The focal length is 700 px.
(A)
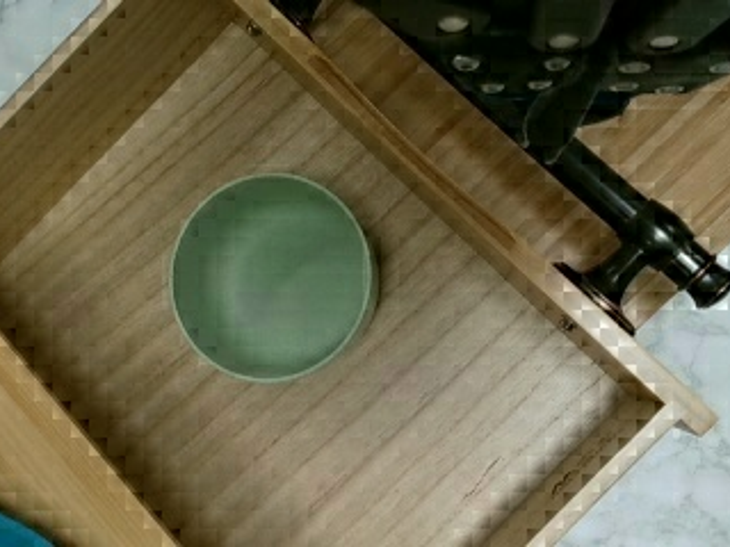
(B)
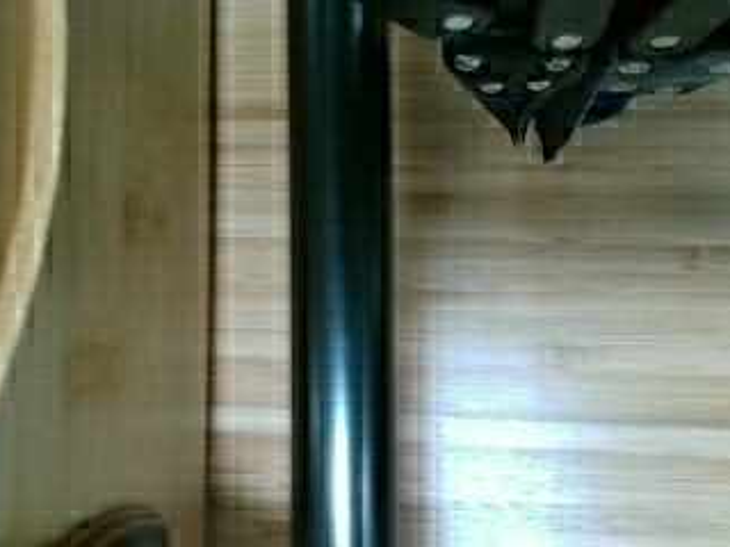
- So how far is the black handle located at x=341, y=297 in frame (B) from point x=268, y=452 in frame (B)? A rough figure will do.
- Approx. 8 centimetres.
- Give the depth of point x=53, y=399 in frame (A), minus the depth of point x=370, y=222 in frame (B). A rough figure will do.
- 21 centimetres.
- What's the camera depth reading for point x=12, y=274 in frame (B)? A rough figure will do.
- Approx. 13 centimetres.
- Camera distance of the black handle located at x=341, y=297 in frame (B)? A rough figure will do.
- Approx. 14 centimetres.
